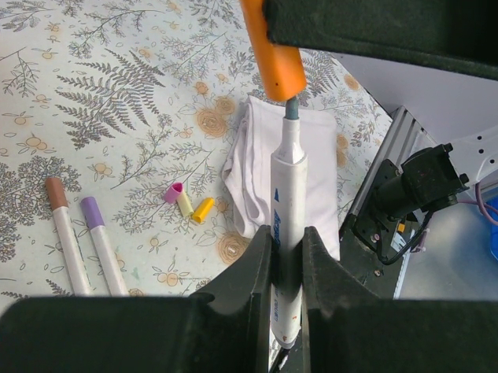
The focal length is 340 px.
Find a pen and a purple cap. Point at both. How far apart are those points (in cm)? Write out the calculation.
Pen: at (54, 184), depth ≈ 30.3 cm
Purple cap: at (89, 204), depth ≈ 31.5 cm
Gap in the image plane ≈ 3.1 cm
Depth gap = 31.5 - 30.3 = 1.2 cm
Straight-line distance = sqrt(gap in the image plane^2 + depth gap^2) = sqrt(3.1^2 + 1.2^2) = 3.3 cm
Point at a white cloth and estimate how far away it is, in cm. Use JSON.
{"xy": [246, 170], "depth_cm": 42.4}
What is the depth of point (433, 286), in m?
0.573
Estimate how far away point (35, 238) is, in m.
0.286
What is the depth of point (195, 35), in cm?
50.0
